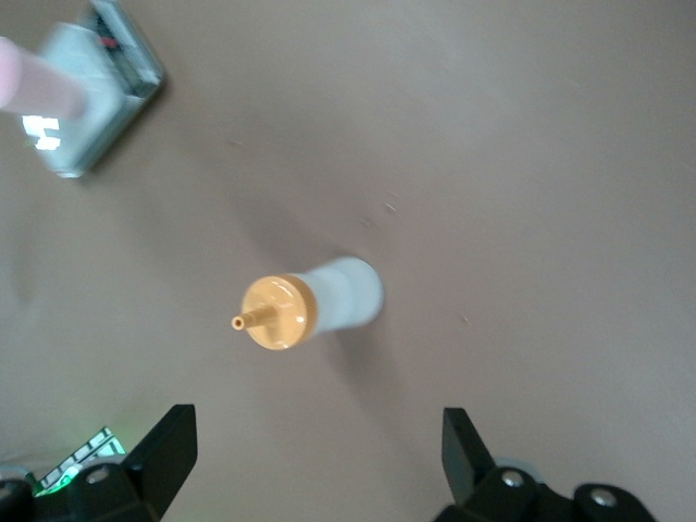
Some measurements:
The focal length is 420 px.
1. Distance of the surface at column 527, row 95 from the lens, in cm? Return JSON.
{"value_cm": 37.7}
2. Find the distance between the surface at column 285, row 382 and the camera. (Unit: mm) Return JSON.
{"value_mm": 478}
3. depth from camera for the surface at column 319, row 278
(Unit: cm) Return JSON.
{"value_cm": 33.5}
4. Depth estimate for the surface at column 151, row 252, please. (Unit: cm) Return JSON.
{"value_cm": 54.4}
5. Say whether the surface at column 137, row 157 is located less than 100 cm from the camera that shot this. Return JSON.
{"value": true}
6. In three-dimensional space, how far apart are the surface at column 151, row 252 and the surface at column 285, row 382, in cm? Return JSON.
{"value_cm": 24.6}
